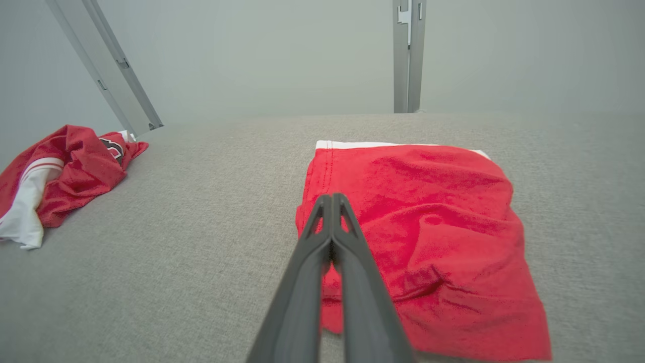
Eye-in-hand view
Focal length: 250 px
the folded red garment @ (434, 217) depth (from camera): 16 cm
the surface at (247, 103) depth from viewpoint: 87 cm
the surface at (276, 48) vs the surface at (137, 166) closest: the surface at (137, 166)
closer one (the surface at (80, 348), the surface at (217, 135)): the surface at (80, 348)
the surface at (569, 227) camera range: 19 cm
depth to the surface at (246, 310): 19 cm
